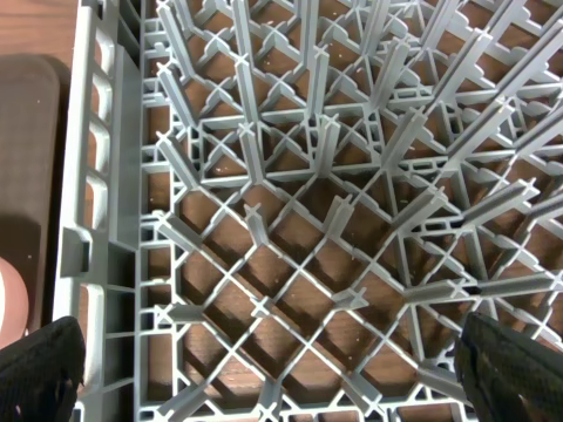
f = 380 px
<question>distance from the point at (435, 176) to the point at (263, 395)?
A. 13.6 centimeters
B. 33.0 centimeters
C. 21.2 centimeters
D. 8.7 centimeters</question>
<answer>C</answer>
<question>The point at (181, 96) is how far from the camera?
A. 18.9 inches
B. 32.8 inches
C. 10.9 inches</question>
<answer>C</answer>
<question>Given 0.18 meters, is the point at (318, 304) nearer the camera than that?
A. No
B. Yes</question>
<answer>A</answer>
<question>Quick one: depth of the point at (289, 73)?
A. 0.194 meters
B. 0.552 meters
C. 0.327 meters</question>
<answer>C</answer>
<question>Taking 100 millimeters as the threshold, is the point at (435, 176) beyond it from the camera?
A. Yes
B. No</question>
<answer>A</answer>
